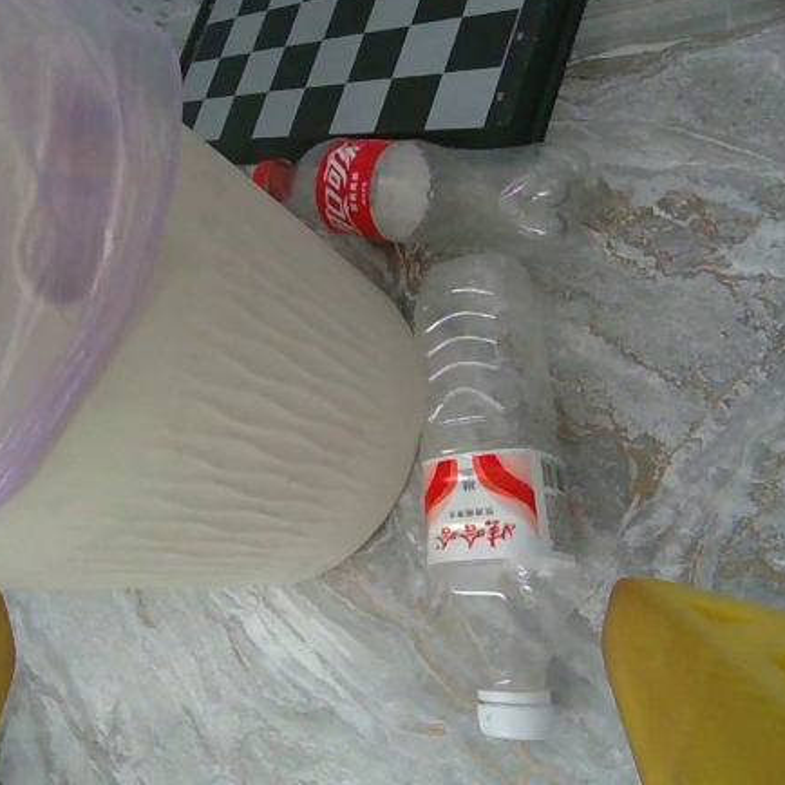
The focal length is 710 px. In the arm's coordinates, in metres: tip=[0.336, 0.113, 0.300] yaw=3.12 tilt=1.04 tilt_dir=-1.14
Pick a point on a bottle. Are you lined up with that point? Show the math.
Bottle: pixel (498, 512)
Spot straight below the gripper: (708, 662)
Gap right in the picture: about -0.059 m
Gap up in the picture: about 0.062 m
Picture right, in the arm's axes = (cos(yaw), sin(yaw)) = (cos(3.12), sin(3.12)) = (-1.000, 0.022)
Picture up, in the arm's axes = (-sin(yaw), cos(yaw)) = (-0.022, -1.000)
Move = gap right * picture right + gap up * picture up = -0.059 * (-1.000, 0.022) + 0.062 * (-0.022, -1.000) = (0.058, -0.063) m
New position = tip + move = (0.336, 0.113) + (0.058, -0.063) = (0.394, 0.050) m
Distance to move = sqrt(0.058^2 + (-0.063)^2) = 0.086 m
Lined up (within 0.02 m)? 0.086 >= 0.02, so no
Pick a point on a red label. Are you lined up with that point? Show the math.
Red label: pixel (344, 179)
Spot straight below the gripper: (708, 662)
Gap right in the picture: about -0.125 m
Gap up in the picture: about 0.276 m
Picture right, in the arm's axes = (cos(yaw), sin(yaw)) = (cos(3.12), sin(3.12)) = (-1.000, 0.022)
Picture up, in the arm's axes = (-sin(yaw), cos(yaw)) = (-0.022, -1.000)
Move = gap right * picture right + gap up * picture up = -0.125 * (-1.000, 0.022) + 0.276 * (-0.022, -1.000) = (0.119, -0.279) m
New position = tip + move = (0.336, 0.113) + (0.119, -0.279) = (0.455, -0.166) m
Distance to move = sqrt(0.119^2 + (-0.279)^2) = 0.303 m
Lined up (within 0.02 m)? 0.303 >= 0.02, so no
